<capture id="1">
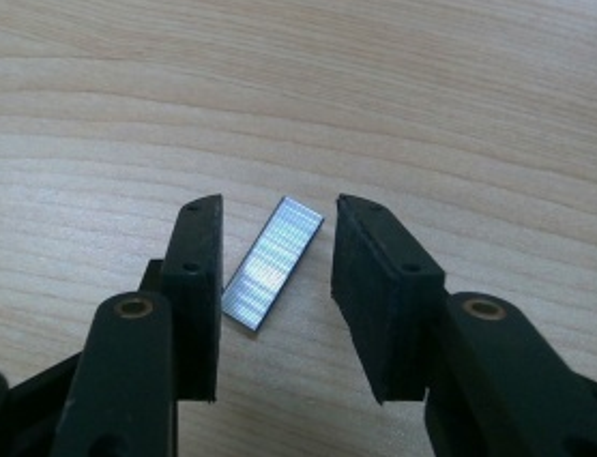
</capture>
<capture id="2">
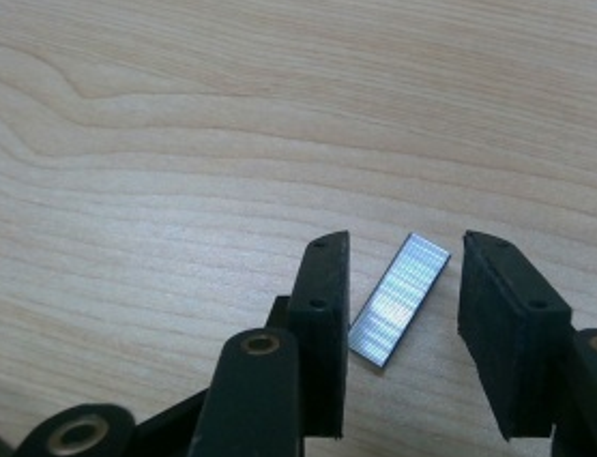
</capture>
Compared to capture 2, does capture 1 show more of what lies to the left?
no
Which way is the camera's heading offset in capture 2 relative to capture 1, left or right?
left
